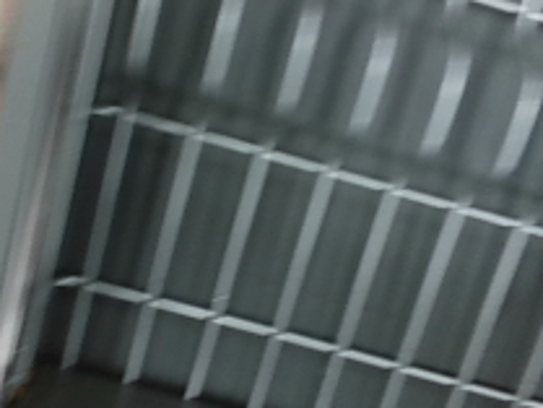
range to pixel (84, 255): 37cm
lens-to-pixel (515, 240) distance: 38cm
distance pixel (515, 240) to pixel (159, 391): 18cm
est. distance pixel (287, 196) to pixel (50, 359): 14cm
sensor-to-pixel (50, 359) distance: 37cm
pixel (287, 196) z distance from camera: 37cm
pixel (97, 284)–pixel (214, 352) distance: 7cm
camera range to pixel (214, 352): 39cm
